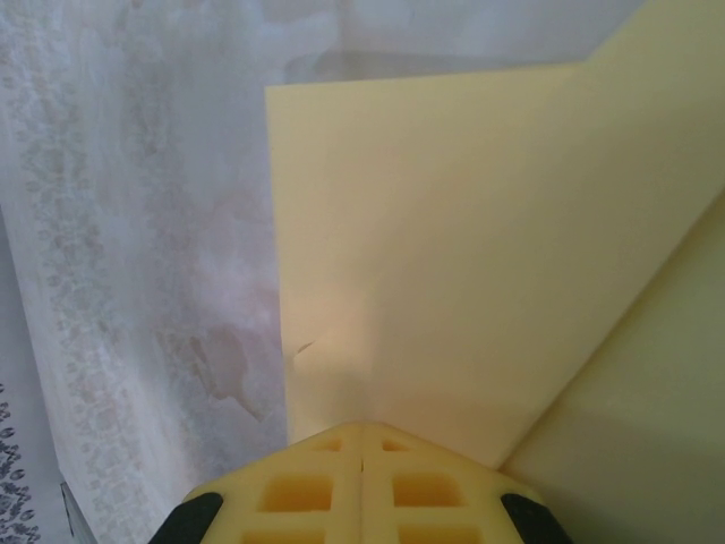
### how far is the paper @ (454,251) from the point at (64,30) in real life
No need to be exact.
0.22 m

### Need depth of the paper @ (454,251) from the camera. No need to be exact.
0.07 m

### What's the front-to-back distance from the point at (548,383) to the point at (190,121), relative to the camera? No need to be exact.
0.06 m

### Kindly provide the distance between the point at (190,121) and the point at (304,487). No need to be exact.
0.10 m

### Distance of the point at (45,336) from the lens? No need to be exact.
0.41 m

